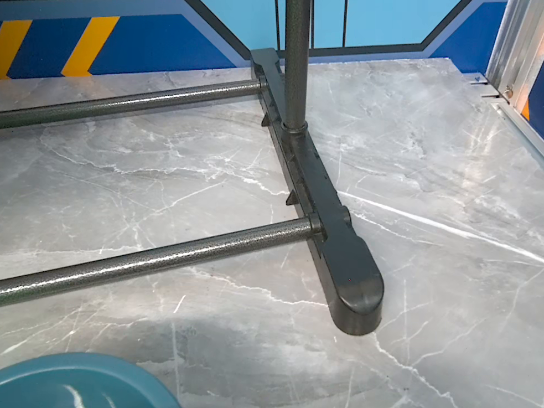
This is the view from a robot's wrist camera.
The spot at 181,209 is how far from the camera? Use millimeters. 279 mm
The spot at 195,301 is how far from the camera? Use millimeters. 220 mm
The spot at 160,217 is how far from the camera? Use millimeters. 274 mm
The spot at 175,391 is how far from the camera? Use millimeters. 181 mm
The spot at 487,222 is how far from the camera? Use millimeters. 249 mm
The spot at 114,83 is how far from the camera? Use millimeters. 428 mm
